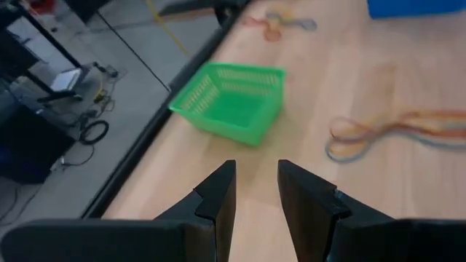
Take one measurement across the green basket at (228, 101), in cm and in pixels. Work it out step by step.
Actual span ≈ 15.3 cm
Opposite edges: (189, 82), (278, 111)
Span in pixels = √((278 − 189)² + (111 − 82)²) = 94 px
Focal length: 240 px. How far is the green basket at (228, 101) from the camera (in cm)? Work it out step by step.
Distance = focal length × actual span ÷ span in pixels = 240 × 15.3 ÷ 94 = 39.1 cm
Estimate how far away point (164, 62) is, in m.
2.637
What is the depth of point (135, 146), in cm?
40.3
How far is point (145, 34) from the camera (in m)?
3.431
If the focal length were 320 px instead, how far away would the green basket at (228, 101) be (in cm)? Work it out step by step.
Distance = focal length × actual span ÷ span in pixels = 320 × 15.3 ÷ 94 = 52.1 cm
